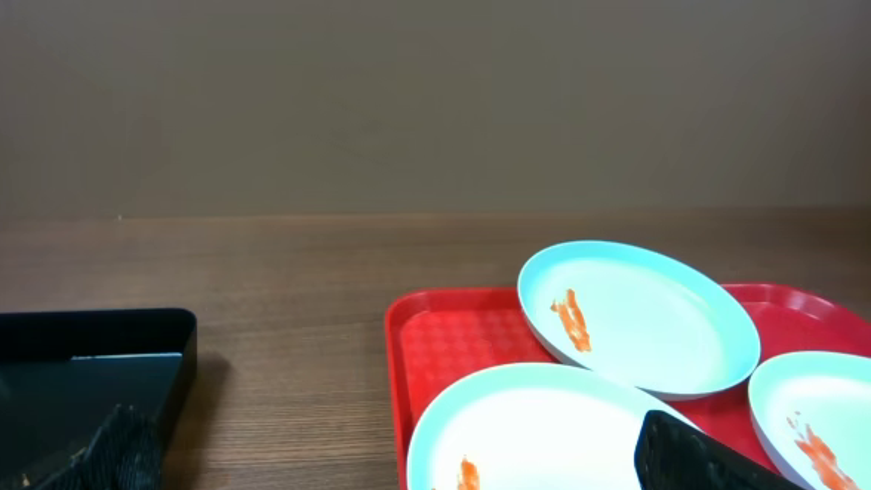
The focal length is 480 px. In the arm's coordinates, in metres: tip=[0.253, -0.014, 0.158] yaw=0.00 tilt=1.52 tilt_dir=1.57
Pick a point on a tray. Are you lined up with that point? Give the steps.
Tray: pixel (458, 327)
Going straight down, the gripper lands: below the picture
Gap right in the picture ≈ 0.056 m
Gap up in the picture ≈ 0.261 m
Picture right, in the arm's axes = (cos(yaw), sin(yaw)) = (cos(0.00), sin(0.00)) = (1.000, 0.000)
Picture up, in the arm's axes = (-sin(yaw), cos(yaw)) = (0.000, 1.000)
Move = gap right × picture right + gap up × picture up = 0.056 × (1.000, 0.000) + 0.261 × (0.000, 1.000) = (0.056, 0.261) m
Goal = tip + move = (0.253, -0.014) + (0.056, 0.261) = (0.309, 0.247) m
Distance to move = √(0.056² + 0.261²) = 0.267 m
Lined up (within 0.02 m)? 0.267 ≥ 0.02, so no
